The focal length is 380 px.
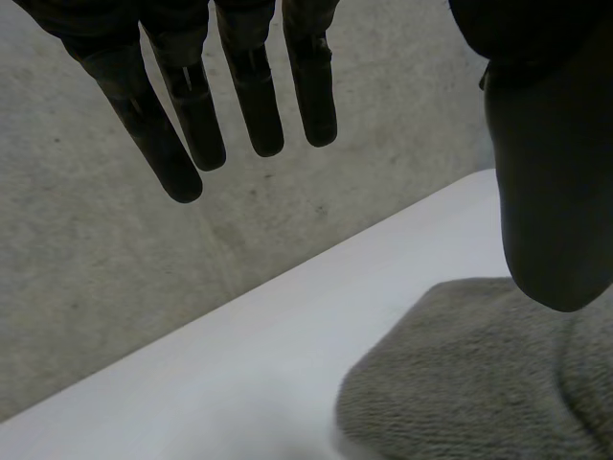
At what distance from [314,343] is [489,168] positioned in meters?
0.747

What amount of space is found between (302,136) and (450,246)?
12.89 inches

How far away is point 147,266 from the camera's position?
565 mm

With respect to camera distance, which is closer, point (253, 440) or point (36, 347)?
point (253, 440)

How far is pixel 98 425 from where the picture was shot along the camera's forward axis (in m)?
0.404

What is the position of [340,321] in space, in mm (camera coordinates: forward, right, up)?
(434, 38, -102)

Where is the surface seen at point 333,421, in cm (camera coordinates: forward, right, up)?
(28.6, 2.0, -14.4)

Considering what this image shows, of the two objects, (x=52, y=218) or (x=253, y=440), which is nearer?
(x=253, y=440)

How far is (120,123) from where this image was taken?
0.535 m

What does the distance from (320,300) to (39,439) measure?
0.359 metres

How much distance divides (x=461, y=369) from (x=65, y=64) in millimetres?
592

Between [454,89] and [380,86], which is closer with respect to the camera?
[380,86]

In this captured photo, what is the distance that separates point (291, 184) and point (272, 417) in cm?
43.2

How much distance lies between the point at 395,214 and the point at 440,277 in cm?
36.1

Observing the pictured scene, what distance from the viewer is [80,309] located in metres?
0.526

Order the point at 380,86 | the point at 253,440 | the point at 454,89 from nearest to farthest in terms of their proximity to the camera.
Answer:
the point at 253,440 → the point at 380,86 → the point at 454,89

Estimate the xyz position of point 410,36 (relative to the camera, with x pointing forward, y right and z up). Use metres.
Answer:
(0.790, 0.218, 0.416)

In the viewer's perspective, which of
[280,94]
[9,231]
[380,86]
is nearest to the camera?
[9,231]

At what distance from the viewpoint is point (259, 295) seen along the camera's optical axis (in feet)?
1.993

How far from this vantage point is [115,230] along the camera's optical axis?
542 millimetres

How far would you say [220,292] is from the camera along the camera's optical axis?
0.622 m

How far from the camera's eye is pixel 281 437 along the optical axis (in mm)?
292

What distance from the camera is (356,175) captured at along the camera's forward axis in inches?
29.23
